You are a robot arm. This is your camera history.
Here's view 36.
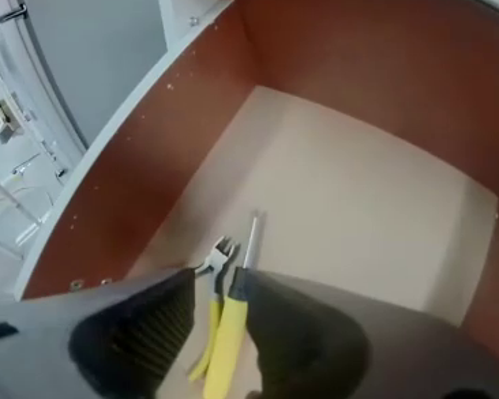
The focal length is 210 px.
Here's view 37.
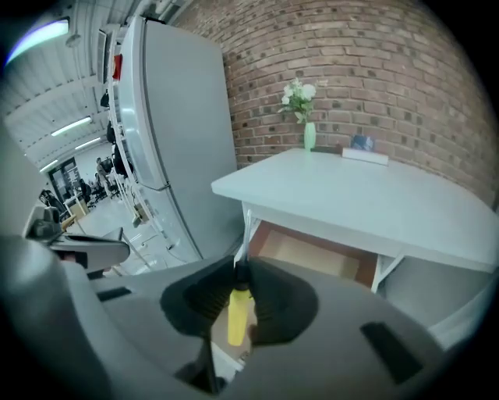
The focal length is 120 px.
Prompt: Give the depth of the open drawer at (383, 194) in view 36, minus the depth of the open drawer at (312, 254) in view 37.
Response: -12.4 cm

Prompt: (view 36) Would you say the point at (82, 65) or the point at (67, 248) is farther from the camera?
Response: The point at (82, 65)

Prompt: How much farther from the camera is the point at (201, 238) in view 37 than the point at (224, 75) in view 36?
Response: 50.6 cm

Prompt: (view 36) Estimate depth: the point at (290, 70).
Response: Approximately 16.9 cm

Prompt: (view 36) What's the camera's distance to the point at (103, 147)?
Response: Approximately 10.2 cm

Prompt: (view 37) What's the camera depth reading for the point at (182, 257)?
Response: Approximately 89.1 cm

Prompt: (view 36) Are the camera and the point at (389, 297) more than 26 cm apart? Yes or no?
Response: No

